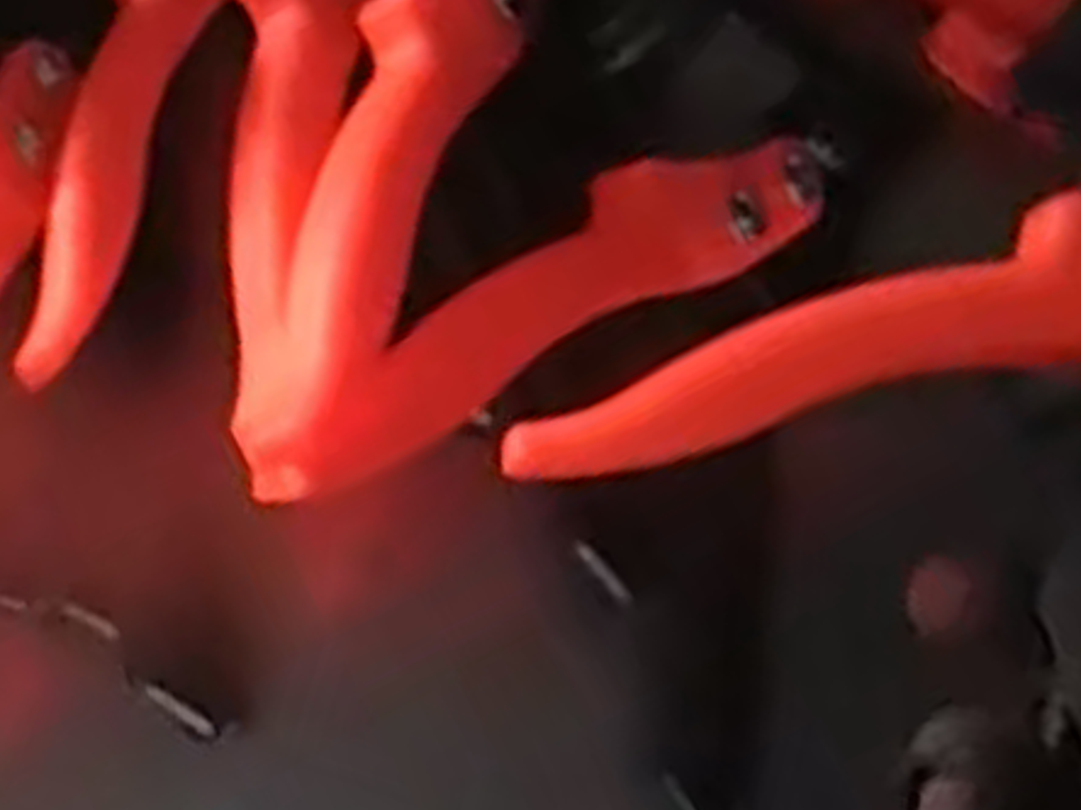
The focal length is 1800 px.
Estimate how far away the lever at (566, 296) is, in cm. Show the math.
Edge pixels: (297, 460), (813, 172)
Physical size ≈ 10.3 cm
Size in the image = √((813 - 297)² + (460 - 172)²) = 591 px
Distance from the camera = focal length × physical size / size in the image = 1800 × 10.3 / 591 = 31.4 cm
